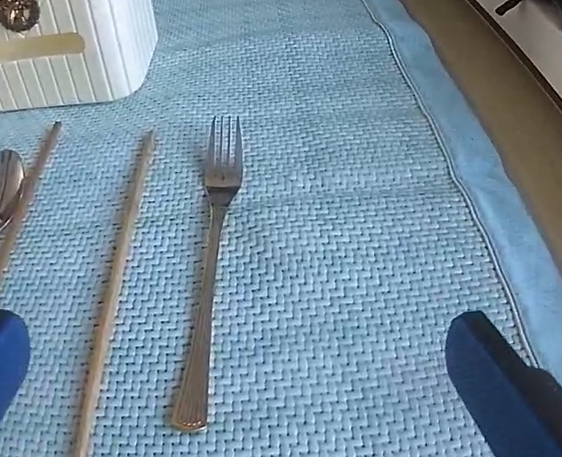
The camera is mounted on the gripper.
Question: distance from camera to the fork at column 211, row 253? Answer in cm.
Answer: The z-distance from the camera to the fork at column 211, row 253 is 28 cm.

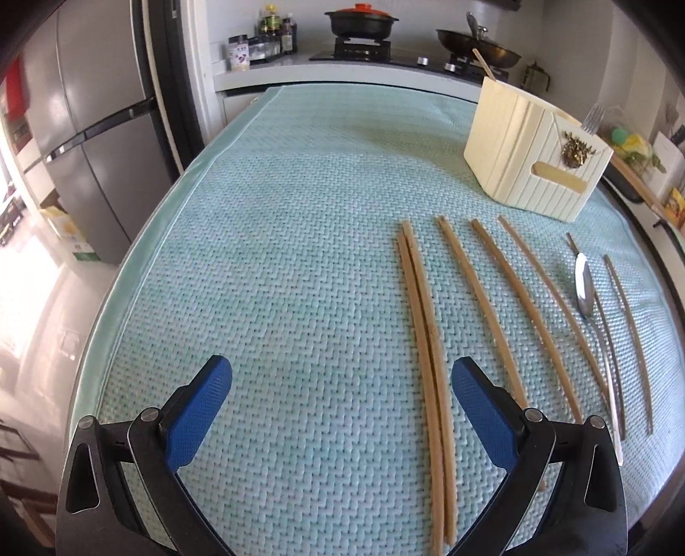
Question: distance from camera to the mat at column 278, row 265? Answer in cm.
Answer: The z-distance from the camera to the mat at column 278, row 265 is 19 cm.

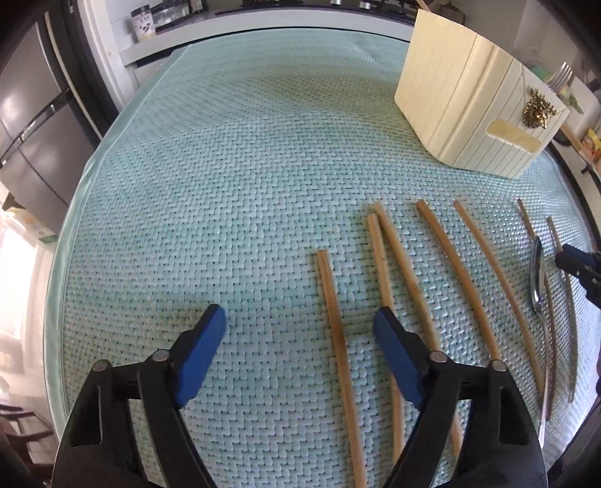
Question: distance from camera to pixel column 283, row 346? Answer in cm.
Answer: The z-distance from the camera to pixel column 283, row 346 is 11 cm.

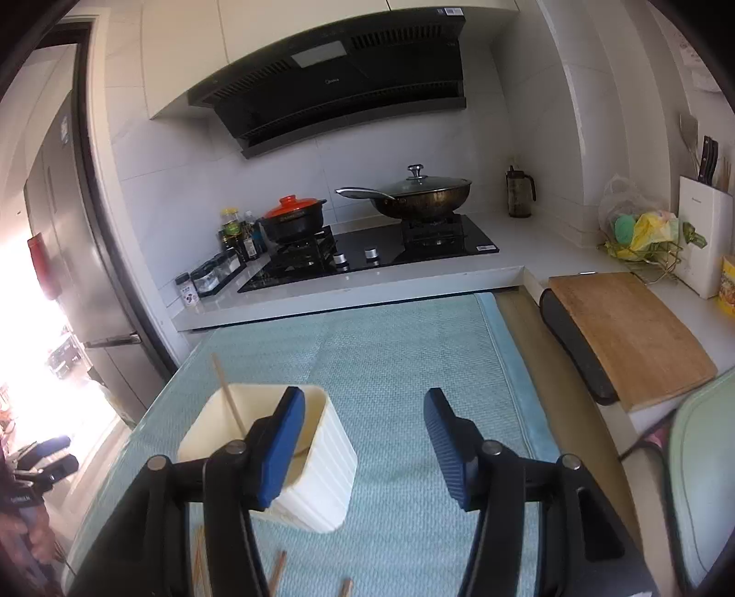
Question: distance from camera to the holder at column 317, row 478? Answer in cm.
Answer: The z-distance from the camera to the holder at column 317, row 478 is 22 cm.

